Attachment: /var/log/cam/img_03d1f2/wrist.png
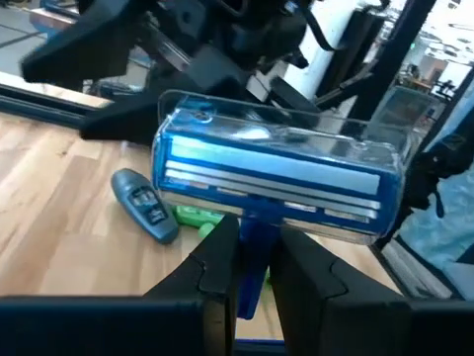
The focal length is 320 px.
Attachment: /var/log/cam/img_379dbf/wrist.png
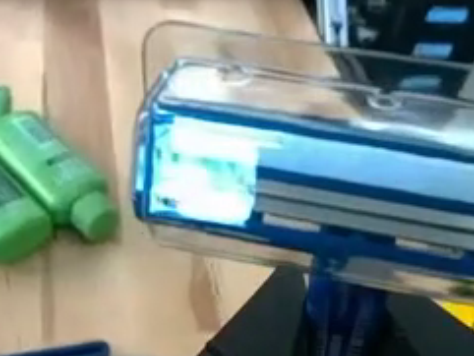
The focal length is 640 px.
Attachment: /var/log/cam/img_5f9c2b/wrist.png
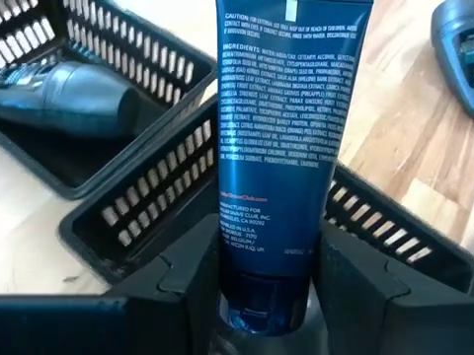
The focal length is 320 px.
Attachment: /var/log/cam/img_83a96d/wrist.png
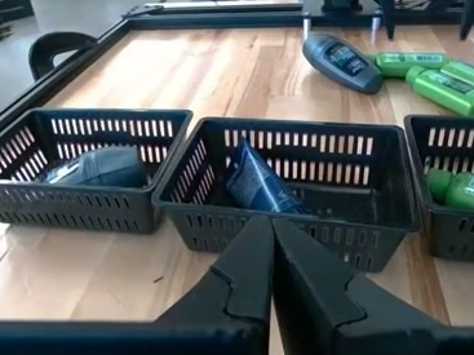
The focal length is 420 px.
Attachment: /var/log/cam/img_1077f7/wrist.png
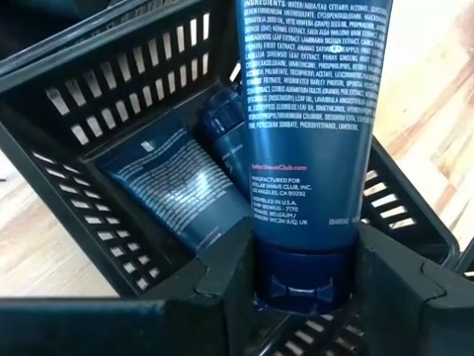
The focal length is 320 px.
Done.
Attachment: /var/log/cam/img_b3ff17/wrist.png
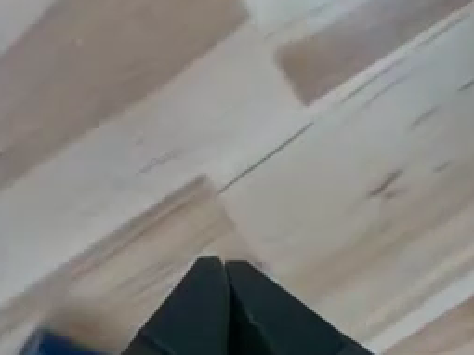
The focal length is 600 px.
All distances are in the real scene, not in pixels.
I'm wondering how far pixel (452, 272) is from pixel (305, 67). roughly 9.6 centimeters
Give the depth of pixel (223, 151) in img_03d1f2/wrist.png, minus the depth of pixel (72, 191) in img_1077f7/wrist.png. -5.4 centimeters
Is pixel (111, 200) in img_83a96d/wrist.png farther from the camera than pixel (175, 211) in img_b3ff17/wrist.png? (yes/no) yes
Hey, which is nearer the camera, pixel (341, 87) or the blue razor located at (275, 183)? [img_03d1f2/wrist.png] the blue razor located at (275, 183)
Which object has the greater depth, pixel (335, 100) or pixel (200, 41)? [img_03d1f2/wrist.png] pixel (335, 100)
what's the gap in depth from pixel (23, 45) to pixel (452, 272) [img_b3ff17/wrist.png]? roughly 4.2 centimeters
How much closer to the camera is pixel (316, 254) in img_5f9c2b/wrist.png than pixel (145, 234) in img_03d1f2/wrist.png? 30.0 centimeters
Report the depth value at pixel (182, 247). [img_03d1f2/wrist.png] roughly 39.7 centimeters
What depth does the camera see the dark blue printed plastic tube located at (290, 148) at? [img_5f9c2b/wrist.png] roughly 8.9 centimeters
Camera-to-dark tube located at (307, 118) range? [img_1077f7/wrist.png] roughly 7.5 centimeters
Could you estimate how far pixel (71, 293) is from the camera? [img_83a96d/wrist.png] roughly 27.5 centimeters
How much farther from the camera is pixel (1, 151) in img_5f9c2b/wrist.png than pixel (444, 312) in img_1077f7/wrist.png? 15.5 centimeters
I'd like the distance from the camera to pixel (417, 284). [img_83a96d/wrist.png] roughly 26.1 centimeters
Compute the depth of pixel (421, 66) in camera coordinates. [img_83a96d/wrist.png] roughly 48.2 centimeters
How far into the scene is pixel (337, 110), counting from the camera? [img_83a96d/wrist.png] roughly 45.8 centimeters
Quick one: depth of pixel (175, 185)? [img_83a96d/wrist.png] roughly 29.0 centimeters
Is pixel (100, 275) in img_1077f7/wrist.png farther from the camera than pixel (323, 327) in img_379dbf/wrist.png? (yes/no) yes
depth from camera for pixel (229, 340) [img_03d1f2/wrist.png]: roughly 7.6 centimeters
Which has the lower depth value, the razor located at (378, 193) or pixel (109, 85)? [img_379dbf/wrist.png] the razor located at (378, 193)
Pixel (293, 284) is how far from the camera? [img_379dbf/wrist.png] roughly 9.7 centimeters
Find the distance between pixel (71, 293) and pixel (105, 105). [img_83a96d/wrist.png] roughly 29.3 centimeters
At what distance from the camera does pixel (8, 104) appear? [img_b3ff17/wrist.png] roughly 19.6 centimeters
